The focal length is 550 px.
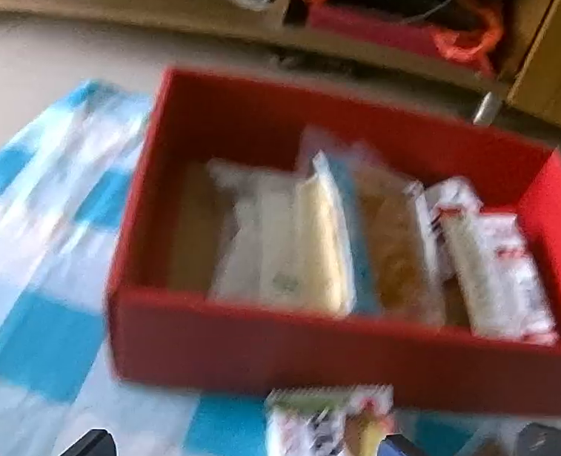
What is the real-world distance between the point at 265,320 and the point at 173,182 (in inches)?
6.25

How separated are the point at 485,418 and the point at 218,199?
0.653 ft

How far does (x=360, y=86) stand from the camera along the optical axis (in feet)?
3.37

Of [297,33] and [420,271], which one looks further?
[297,33]

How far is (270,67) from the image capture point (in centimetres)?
101.7

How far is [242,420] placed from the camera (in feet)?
0.82

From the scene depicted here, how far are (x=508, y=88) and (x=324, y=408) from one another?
0.81 metres

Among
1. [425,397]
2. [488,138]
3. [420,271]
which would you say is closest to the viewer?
[425,397]

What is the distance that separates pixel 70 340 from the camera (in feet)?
0.85

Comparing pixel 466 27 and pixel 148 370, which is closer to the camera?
pixel 148 370

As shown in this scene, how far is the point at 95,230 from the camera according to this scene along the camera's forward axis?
1.033ft

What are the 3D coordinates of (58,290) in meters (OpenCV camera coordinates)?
(-0.118, 0.031, 0.280)

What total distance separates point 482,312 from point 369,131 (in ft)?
0.45

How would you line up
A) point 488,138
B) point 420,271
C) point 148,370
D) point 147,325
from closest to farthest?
1. point 147,325
2. point 148,370
3. point 420,271
4. point 488,138

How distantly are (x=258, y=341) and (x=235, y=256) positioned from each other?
0.07 m

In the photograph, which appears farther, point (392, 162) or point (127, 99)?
point (127, 99)

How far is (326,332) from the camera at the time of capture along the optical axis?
0.22m

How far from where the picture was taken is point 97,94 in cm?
42.1

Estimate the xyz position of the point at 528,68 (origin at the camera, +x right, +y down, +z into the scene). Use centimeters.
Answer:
(40.2, -27.2, 82.2)

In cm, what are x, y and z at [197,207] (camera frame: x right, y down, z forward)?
(-5.1, -1.3, 34.3)

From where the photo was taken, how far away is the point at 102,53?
966mm

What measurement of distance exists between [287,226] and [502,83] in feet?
2.43

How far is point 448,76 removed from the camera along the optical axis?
894mm
